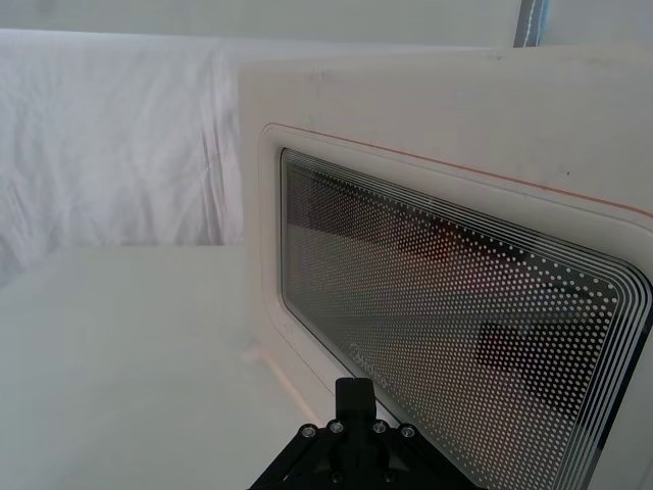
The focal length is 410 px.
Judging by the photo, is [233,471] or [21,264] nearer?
[233,471]

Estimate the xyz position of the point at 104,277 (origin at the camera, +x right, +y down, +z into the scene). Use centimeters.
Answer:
(-29.0, 4.0, 51.8)

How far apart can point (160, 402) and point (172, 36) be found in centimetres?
51.8

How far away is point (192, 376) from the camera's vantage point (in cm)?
35.6

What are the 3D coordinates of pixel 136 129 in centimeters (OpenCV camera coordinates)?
(-30.0, -18.2, 62.4)

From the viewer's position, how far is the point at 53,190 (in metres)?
0.65

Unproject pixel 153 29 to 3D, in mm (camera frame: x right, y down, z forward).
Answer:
(-330, -407, 751)

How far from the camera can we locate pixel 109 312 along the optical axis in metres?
0.45

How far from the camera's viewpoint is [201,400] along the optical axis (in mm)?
330

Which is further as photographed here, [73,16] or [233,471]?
[73,16]

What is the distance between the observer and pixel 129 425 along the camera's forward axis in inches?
12.05

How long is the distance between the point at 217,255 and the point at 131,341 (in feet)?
0.68

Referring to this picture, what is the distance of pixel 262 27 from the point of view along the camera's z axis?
0.78 m

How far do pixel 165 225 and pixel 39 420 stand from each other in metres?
0.42

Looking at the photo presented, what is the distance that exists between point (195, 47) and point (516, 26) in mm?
652

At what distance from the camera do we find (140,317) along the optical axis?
43.8 cm

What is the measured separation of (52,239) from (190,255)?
0.28m

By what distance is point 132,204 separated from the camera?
0.67 metres

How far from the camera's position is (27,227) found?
0.67 metres

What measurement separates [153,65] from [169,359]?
447 millimetres

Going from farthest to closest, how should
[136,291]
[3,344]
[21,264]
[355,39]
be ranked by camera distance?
1. [355,39]
2. [21,264]
3. [136,291]
4. [3,344]

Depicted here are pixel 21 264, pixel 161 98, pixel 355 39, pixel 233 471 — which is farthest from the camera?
pixel 355 39
